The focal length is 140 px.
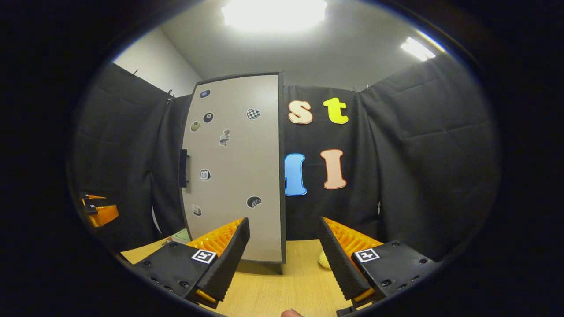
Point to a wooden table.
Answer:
[282, 286]

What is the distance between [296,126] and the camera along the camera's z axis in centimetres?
97.7

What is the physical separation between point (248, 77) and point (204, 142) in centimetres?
24.8

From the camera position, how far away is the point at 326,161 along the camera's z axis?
903 mm

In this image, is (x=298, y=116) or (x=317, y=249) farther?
(x=298, y=116)

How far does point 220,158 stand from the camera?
32.3 cm

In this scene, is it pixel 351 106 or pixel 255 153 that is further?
pixel 351 106

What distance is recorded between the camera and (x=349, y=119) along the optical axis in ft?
3.09

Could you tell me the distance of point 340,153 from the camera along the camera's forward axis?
90.0cm

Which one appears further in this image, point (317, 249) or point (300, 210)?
point (300, 210)

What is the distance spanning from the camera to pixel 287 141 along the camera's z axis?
95.6 centimetres

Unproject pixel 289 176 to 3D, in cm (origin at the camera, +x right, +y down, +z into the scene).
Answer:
(4.3, 10.9, 90.3)

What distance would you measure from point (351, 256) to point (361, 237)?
0.03m

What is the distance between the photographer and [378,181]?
754 mm

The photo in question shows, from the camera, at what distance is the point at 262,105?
321 mm

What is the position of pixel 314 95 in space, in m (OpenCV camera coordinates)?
(0.264, -0.626, 1.033)

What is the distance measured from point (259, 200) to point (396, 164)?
795mm

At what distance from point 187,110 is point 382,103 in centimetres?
111.6
